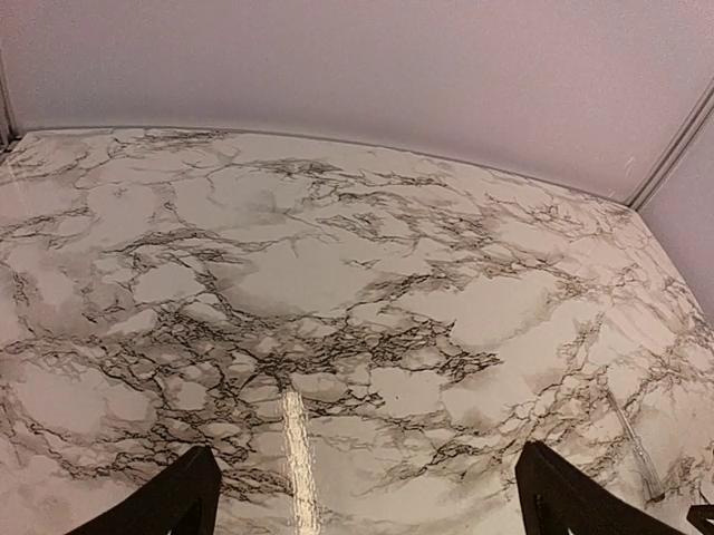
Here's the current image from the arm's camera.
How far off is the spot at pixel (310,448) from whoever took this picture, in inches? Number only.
9
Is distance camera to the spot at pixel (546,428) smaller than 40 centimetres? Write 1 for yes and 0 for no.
1
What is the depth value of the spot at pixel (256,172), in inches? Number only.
15
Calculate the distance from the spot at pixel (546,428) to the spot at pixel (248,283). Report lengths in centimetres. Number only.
28
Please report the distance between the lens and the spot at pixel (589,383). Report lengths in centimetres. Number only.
32
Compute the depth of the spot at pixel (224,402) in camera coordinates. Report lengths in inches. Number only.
9
